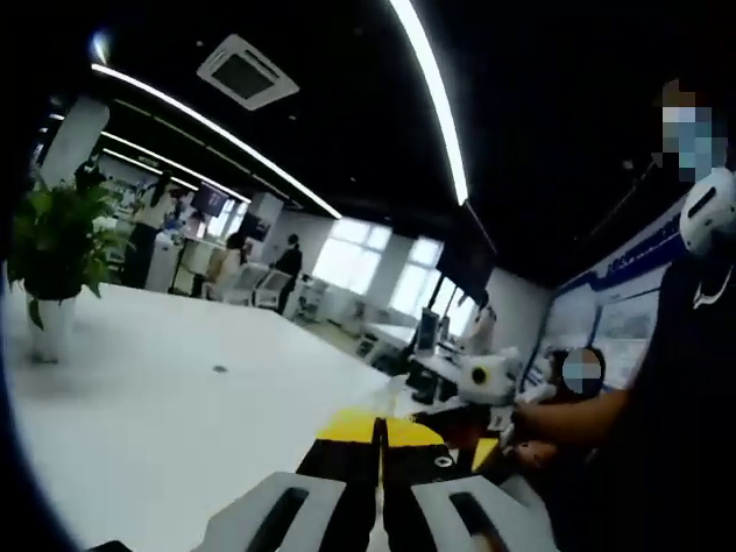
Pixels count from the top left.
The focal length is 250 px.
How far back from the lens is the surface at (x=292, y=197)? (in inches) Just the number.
226.3
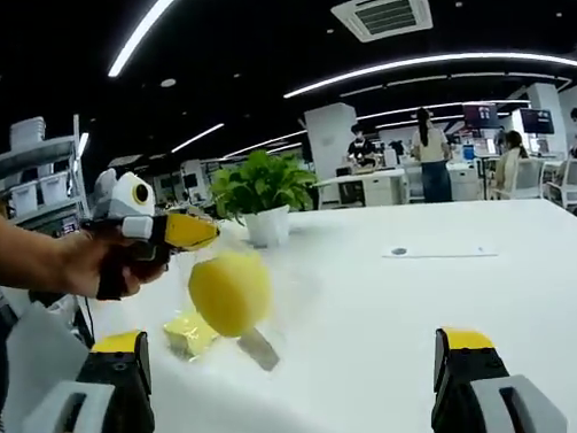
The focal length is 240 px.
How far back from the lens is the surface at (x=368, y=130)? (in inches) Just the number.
228.1
